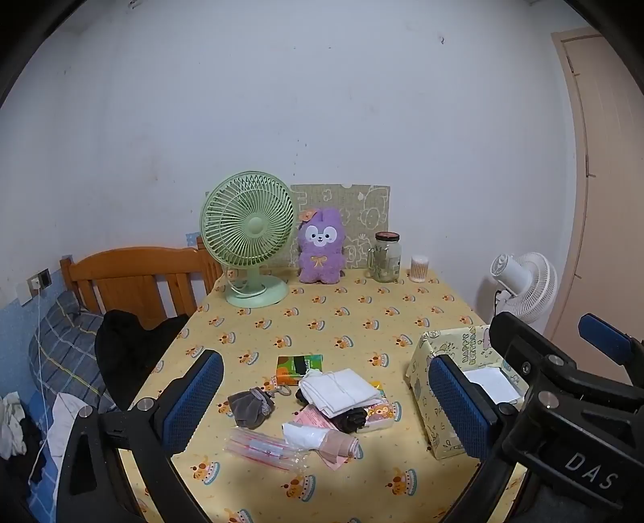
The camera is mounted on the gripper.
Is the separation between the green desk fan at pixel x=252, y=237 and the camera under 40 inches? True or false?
True.

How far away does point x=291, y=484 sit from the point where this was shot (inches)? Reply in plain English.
It's 8.3 inches away.

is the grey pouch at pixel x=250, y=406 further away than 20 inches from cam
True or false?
False.

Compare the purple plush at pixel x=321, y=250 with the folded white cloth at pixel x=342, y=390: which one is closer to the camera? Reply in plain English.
I'd say the folded white cloth.

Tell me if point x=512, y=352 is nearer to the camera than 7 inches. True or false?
True.

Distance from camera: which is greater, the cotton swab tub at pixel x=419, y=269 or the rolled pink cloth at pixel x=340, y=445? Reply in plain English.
The cotton swab tub, by depth.

